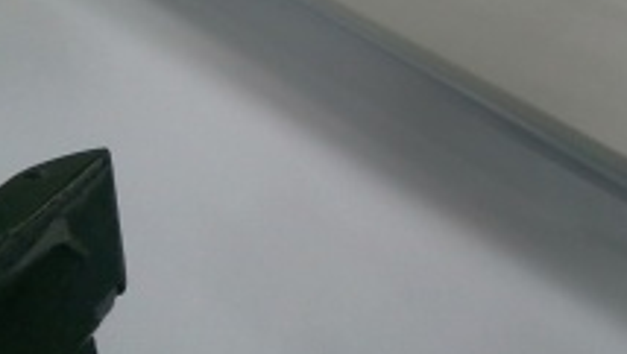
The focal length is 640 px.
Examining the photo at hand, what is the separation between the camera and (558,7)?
245 mm

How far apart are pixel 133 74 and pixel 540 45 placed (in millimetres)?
166

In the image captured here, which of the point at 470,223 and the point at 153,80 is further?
the point at 153,80

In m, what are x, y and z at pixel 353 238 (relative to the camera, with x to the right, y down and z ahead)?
(0.014, 0.020, 0.215)

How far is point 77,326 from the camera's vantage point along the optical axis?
0.263 feet

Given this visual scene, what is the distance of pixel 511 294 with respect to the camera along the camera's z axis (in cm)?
19.7

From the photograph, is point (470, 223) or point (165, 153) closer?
point (470, 223)

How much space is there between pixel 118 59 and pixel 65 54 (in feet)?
0.081

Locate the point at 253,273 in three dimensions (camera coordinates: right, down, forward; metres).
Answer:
(-0.019, 0.031, 0.213)

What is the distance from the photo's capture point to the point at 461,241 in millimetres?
209

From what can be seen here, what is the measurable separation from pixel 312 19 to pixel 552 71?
0.108m

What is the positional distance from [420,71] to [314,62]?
0.044m

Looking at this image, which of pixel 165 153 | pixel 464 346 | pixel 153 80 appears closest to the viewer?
pixel 464 346

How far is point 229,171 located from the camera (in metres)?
0.238

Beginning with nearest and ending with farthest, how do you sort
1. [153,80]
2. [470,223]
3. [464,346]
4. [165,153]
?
[464,346] → [470,223] → [165,153] → [153,80]

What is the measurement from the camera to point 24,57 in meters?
0.286

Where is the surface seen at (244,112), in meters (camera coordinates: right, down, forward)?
(-0.027, -0.026, 0.253)

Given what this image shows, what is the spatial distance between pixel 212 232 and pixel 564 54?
144mm

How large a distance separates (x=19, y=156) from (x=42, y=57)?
5.5cm

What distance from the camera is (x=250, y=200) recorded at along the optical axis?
229mm

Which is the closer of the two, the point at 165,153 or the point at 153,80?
the point at 165,153

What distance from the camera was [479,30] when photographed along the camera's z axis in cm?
24.2

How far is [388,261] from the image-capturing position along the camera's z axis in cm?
20.9
